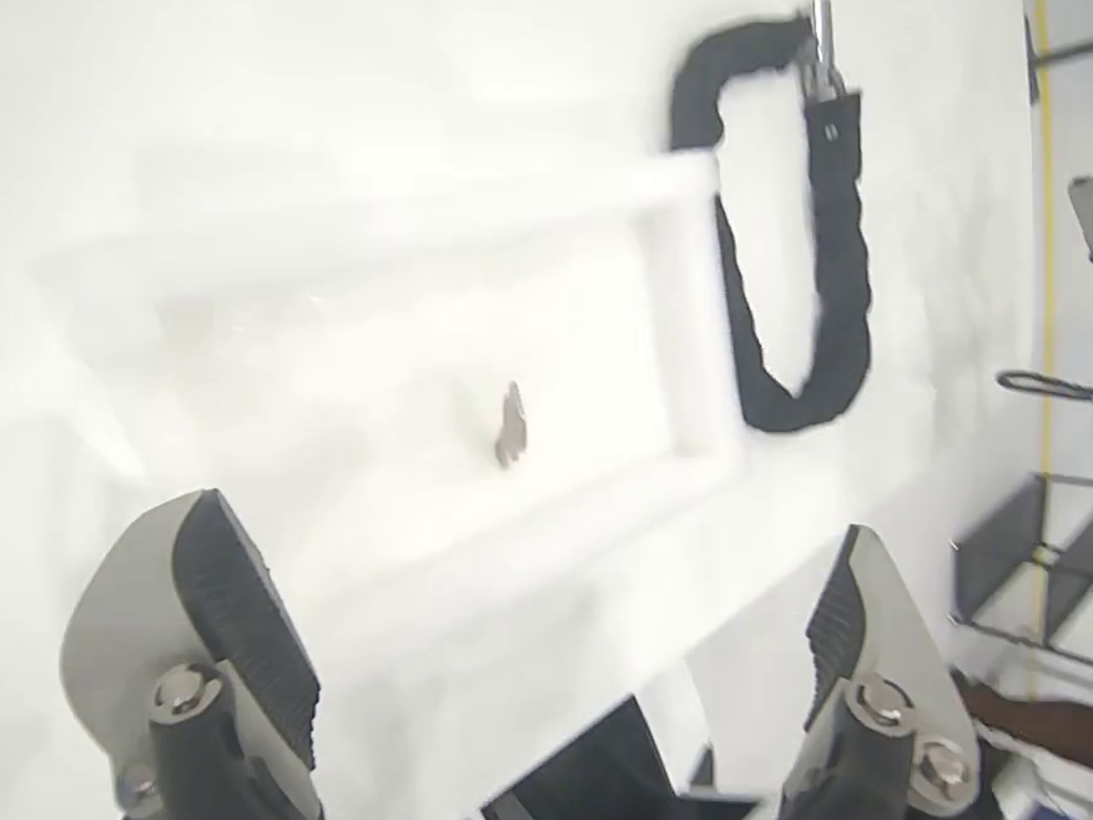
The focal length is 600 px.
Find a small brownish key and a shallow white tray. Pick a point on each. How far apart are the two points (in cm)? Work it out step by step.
Small brownish key: at (509, 428), depth ≈ 26.2 cm
Shallow white tray: at (681, 244), depth ≈ 28.7 cm
Difference across the image ≈ 12.4 cm
Depth difference = 28.7 - 26.2 = 2.5 cm
Straight-line distance = √(difference across the image² + depth difference²) = √(12.4² + 2.5²) = 12.6 cm
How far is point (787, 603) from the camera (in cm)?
149.4
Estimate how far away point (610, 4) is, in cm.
27.5
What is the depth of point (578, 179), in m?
0.264
